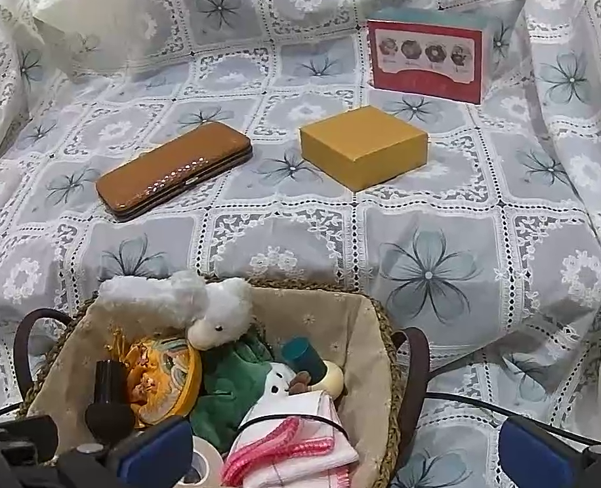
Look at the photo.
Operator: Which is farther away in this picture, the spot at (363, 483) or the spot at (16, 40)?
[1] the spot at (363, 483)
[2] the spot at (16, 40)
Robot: 2
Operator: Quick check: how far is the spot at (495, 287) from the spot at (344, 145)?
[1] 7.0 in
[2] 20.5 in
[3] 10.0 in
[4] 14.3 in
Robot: 1
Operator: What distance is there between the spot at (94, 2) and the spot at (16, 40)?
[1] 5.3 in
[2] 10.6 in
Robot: 1
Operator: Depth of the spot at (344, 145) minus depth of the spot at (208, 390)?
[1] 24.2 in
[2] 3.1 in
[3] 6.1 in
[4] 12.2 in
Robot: 2
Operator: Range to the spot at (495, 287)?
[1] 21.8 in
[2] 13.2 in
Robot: 2
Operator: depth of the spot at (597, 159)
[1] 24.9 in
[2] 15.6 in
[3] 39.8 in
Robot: 2
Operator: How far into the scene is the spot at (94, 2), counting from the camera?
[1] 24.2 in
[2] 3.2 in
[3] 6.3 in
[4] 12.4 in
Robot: 1
